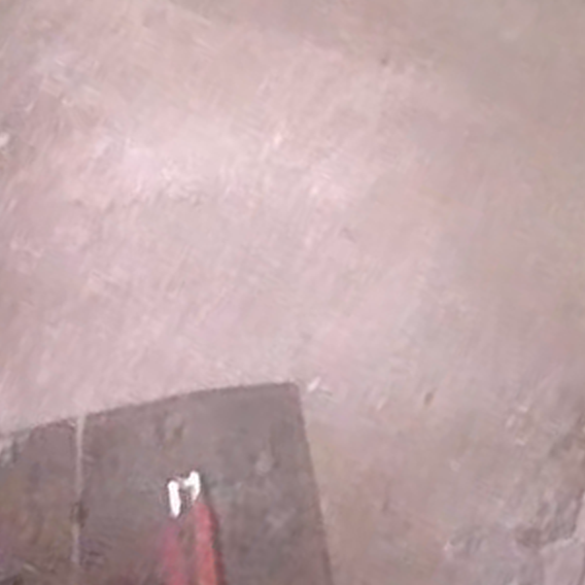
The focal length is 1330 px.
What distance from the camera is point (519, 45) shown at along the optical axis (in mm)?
1688

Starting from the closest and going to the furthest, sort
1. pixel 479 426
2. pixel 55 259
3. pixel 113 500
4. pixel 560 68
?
pixel 113 500
pixel 479 426
pixel 55 259
pixel 560 68

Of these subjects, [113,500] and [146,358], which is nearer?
[113,500]

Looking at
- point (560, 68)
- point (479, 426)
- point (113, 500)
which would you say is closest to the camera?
point (113, 500)

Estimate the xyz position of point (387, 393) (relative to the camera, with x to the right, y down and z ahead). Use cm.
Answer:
(9.7, 10.3, 135.2)

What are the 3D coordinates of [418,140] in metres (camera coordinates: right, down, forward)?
(0.151, -0.180, 1.585)

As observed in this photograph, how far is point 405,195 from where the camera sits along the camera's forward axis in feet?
4.985

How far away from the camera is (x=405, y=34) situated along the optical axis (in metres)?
1.705

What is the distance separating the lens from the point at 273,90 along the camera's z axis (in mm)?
1655

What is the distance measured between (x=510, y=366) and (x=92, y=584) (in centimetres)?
75.0

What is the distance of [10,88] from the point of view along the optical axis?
1.646 metres

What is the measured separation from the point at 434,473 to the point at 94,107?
638 mm

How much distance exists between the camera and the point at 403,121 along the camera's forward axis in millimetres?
1610

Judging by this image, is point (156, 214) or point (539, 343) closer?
point (539, 343)

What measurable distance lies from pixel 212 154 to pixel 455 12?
15.69 inches

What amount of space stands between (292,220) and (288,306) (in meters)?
0.123

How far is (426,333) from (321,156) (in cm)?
29.3

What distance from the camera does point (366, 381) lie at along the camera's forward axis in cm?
135.7

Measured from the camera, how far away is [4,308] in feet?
4.685

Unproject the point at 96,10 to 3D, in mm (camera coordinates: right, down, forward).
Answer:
(-258, -371, 1762)

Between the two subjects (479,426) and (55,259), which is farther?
(55,259)

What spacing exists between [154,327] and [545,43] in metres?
0.647

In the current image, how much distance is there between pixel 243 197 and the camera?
152.7 cm
